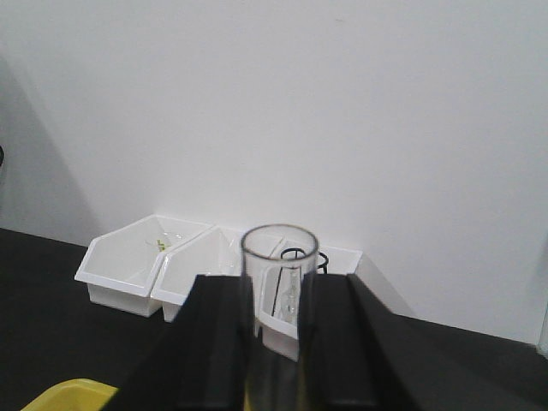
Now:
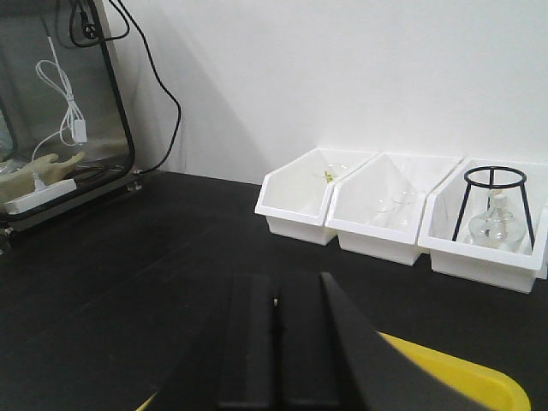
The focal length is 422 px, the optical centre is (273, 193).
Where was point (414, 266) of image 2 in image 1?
hidden
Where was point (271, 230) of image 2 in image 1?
[91, 299]
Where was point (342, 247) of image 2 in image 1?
[166, 319]
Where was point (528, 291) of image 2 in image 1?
hidden
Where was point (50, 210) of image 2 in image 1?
out of view
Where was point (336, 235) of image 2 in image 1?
[160, 307]
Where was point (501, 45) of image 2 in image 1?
[316, 149]
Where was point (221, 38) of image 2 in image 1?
[64, 91]
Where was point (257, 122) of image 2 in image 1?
[93, 181]
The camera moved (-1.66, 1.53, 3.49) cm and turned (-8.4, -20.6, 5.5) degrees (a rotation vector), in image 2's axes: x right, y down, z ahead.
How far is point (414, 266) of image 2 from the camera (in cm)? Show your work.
Same point in image 1: hidden, so can't triangulate
Depth by eye: about 66.5 cm
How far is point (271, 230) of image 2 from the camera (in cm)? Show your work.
Same point in image 1: (91, 299)
Lens distortion: small
With the camera's turn undone = (91, 299) rotated by (8.4, 20.6, -5.5) degrees = (262, 237)
Parallax in x = 262 - 271 = -9 px, too small to triangulate
Depth by eye: about 84.1 cm
